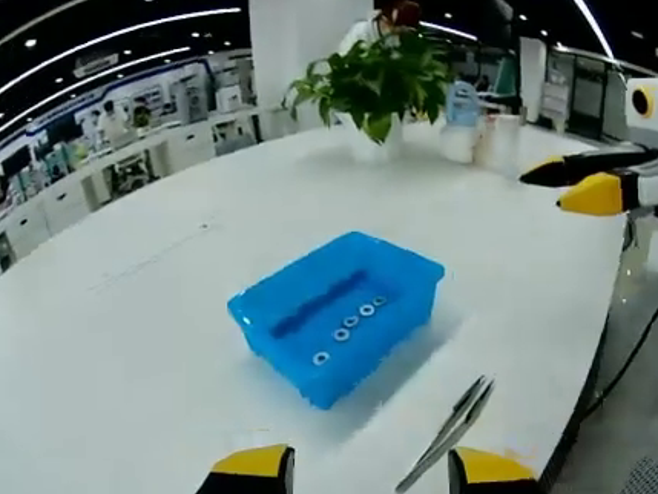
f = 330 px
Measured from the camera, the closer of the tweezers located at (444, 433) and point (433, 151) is the tweezers located at (444, 433).
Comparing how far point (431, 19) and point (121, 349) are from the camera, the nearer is point (121, 349).
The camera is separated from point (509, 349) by 25 cm.
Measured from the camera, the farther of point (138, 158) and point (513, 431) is point (138, 158).
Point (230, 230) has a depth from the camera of 53 cm.
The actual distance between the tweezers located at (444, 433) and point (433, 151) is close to 81 cm.
